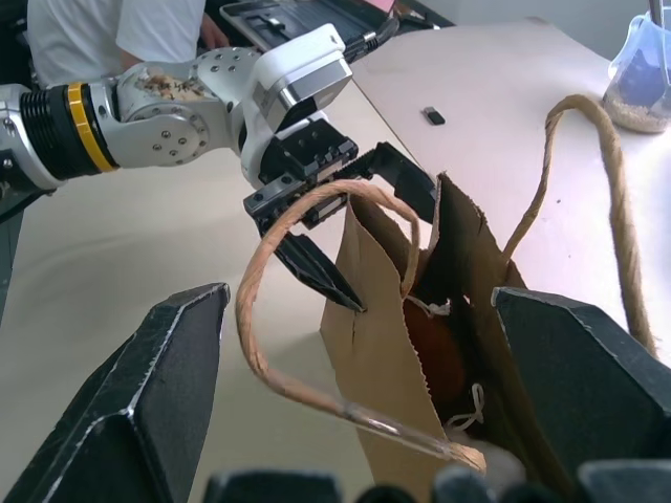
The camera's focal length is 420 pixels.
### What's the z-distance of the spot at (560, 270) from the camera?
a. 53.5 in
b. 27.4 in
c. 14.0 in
c

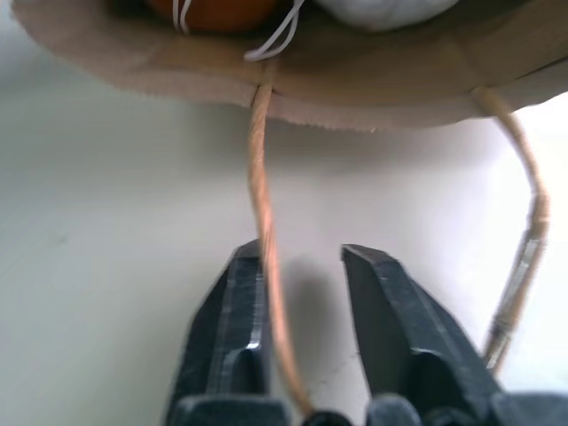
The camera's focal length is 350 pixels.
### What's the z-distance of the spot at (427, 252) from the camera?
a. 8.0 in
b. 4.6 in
b

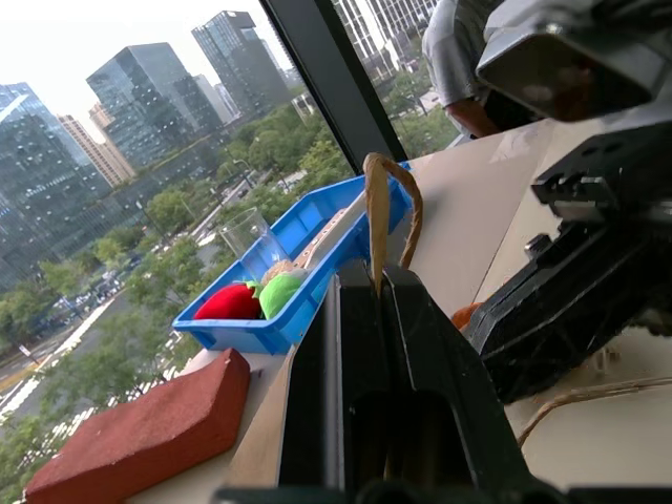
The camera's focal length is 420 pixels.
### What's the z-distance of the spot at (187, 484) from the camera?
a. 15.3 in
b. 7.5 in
a

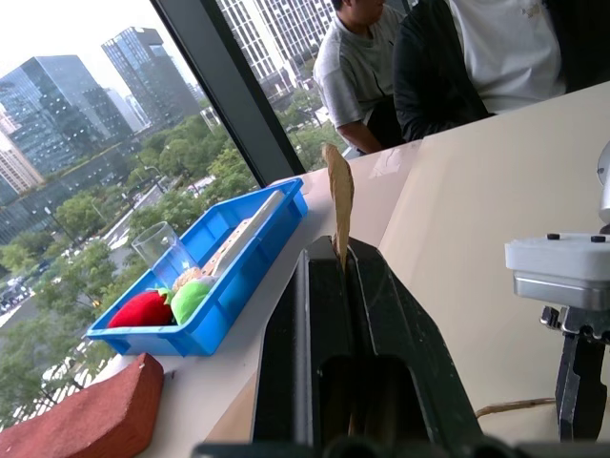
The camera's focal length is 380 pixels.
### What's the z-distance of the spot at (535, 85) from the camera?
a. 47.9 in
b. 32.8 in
b

